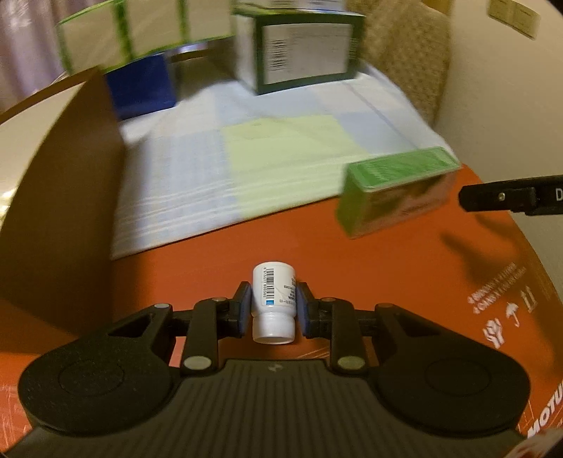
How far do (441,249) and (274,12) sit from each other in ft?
1.169

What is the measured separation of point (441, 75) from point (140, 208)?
849 mm

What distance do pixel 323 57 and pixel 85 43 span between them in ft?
1.135

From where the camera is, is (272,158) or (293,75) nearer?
(272,158)

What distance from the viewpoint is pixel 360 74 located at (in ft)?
1.340

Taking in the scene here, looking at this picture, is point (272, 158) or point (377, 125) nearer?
point (272, 158)

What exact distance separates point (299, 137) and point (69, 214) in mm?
244

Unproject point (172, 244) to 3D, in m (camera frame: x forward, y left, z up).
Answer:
(0.205, 0.085, -0.017)

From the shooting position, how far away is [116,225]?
21.2cm

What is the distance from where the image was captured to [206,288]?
0.184m

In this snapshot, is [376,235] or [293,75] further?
[293,75]

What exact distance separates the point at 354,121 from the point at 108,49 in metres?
0.336

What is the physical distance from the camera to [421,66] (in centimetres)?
55.7

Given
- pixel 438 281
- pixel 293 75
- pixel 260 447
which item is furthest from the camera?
pixel 293 75

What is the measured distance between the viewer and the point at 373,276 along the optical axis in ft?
0.620

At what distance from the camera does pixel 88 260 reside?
0.153 metres

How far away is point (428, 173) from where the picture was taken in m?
0.182

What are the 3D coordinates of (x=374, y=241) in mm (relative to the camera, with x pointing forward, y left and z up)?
(209, -83, -14)

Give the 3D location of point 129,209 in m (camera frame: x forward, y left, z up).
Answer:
(0.223, 0.139, 0.014)

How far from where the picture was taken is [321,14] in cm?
28.8

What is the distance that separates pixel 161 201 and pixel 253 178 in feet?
0.297

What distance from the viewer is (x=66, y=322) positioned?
106 mm

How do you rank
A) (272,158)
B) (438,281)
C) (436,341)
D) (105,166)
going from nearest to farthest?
(436,341) < (438,281) < (105,166) < (272,158)
